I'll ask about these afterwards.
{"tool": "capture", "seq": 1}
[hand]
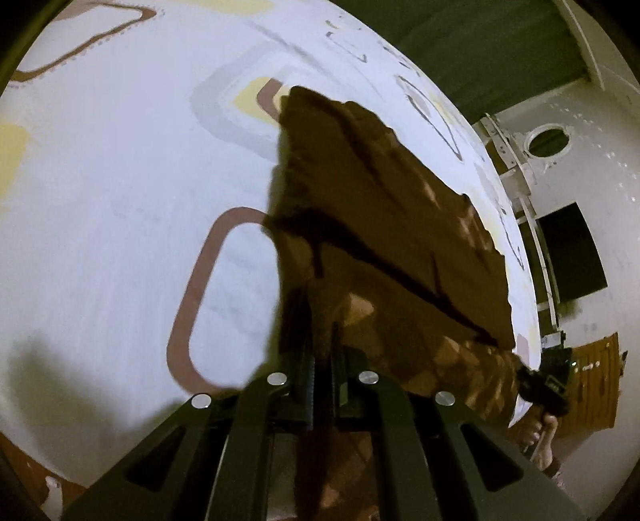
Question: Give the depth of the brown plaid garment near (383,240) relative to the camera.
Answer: 14.5 cm

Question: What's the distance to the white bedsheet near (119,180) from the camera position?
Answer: 7.7 cm

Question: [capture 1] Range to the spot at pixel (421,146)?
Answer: 30.5 cm

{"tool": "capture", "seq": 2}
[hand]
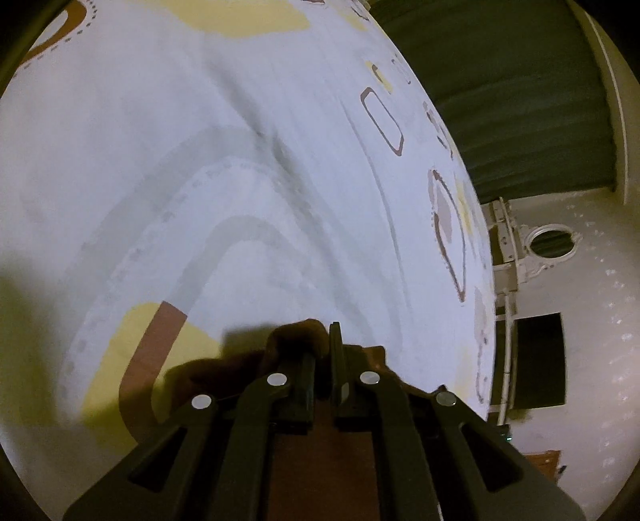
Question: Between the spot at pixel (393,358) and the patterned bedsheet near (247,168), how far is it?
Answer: 18.2 cm

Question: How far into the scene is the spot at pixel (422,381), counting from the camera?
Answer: 24.0 cm

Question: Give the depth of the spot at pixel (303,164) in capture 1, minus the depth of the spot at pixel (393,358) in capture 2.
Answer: -6.1 cm

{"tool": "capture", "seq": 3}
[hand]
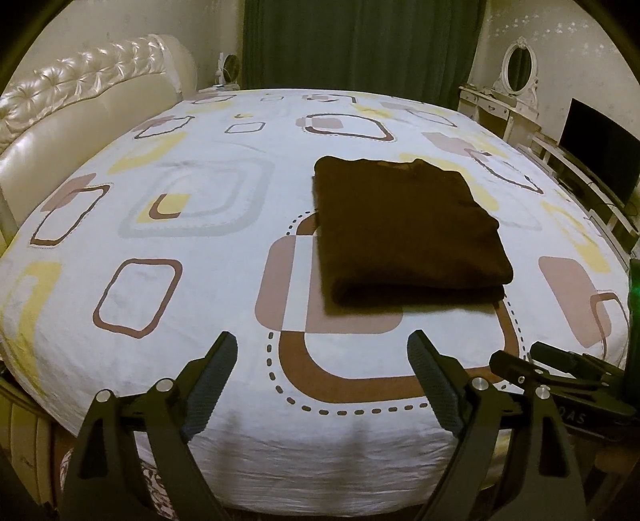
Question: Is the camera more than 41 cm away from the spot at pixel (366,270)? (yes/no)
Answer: No

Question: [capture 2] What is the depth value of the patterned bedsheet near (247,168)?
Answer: 12.3 cm

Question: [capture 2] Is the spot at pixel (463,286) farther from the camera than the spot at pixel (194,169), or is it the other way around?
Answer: The spot at pixel (463,286)

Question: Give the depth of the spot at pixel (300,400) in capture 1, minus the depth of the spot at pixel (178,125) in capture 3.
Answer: -58.9 cm

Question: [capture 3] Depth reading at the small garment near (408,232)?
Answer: 21.1 cm

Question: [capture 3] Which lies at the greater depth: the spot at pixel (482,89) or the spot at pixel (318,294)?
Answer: The spot at pixel (482,89)

